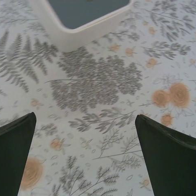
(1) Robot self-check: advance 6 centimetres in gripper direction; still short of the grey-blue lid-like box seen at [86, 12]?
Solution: yes
